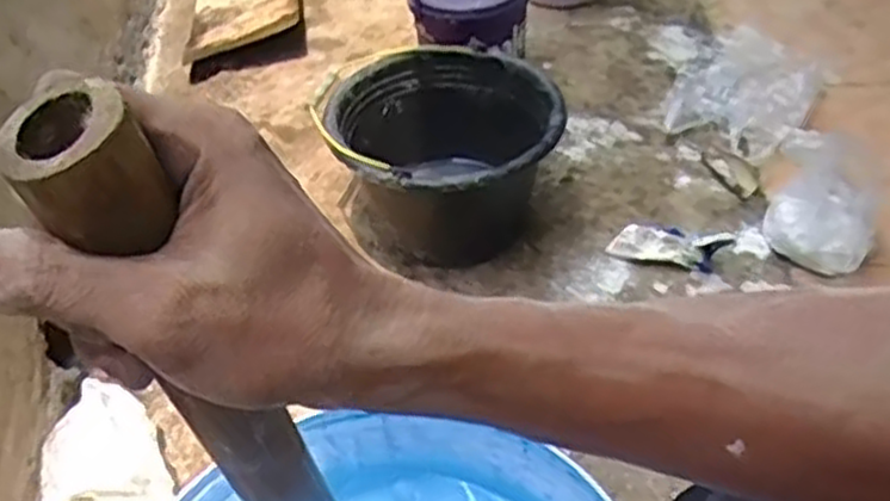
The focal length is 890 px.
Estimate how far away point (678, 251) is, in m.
1.127
